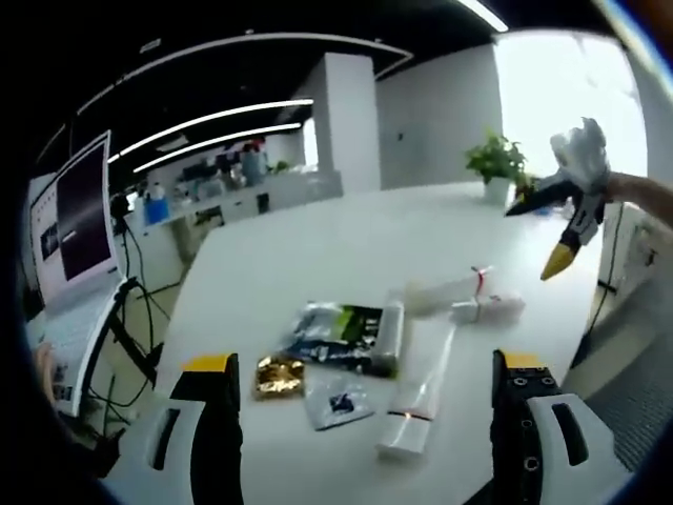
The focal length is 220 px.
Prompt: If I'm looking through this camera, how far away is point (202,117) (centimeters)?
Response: approximately 279.0 cm

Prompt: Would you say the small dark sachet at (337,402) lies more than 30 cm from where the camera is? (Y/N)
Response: N

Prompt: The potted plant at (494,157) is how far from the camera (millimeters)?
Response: approximately 852 mm

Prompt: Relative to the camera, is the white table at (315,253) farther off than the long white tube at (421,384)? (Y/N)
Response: Y

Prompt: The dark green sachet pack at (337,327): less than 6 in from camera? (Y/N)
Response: N

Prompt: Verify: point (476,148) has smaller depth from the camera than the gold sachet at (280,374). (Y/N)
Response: N

